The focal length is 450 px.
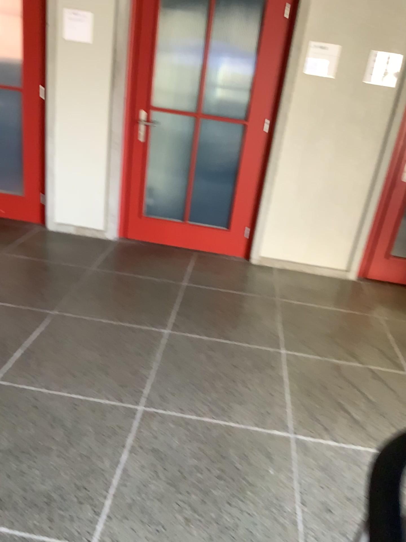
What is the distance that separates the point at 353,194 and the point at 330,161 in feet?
1.09

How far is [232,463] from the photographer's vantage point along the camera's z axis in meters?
1.84

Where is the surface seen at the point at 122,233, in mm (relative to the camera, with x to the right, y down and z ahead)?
(-700, -314, 3910)

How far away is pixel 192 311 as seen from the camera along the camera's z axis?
297 cm

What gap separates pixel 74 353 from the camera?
7.78 ft

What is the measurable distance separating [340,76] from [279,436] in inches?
99.9

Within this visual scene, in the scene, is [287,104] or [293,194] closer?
[287,104]

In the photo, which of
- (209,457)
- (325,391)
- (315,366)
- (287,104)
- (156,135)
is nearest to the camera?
(209,457)

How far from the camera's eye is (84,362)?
232cm

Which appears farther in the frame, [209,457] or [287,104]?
[287,104]

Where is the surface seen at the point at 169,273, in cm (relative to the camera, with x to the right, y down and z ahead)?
(-26, 3, 345)

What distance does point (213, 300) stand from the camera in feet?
10.3

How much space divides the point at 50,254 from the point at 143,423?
1934mm

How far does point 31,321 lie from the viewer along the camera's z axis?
259 cm

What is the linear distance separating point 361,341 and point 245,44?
7.36ft

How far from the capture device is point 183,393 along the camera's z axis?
7.20ft

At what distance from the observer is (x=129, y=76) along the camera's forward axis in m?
3.43

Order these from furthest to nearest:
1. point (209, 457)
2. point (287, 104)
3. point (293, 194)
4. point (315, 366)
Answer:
point (293, 194) → point (287, 104) → point (315, 366) → point (209, 457)

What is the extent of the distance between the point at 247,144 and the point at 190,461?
8.13ft

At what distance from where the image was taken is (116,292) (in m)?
3.06

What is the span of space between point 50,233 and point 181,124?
5.04ft

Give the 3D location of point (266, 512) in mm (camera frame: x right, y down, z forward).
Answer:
(228, 883, 1653)

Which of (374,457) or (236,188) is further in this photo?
(236,188)
